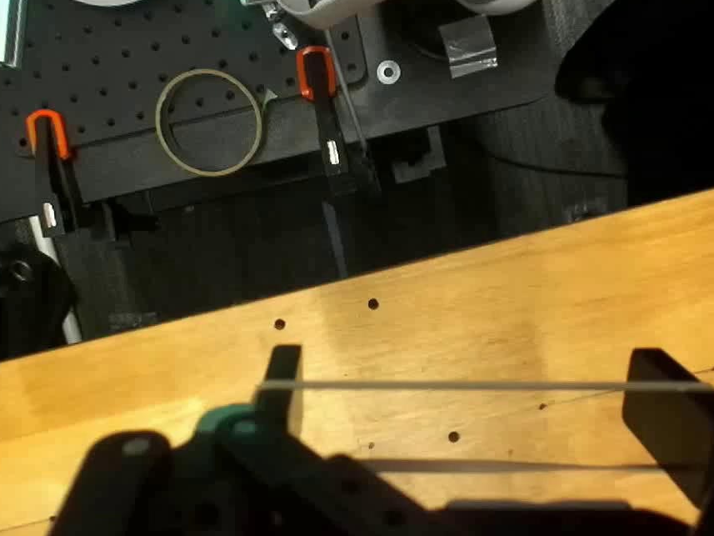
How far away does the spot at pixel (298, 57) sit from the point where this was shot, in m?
0.511 m
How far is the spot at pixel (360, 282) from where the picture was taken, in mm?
508 mm
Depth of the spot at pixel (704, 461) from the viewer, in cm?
12.7 cm
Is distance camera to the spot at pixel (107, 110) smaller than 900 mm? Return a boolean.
True
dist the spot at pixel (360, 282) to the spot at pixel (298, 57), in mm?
194 mm
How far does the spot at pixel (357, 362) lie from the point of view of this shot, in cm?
51.3 cm
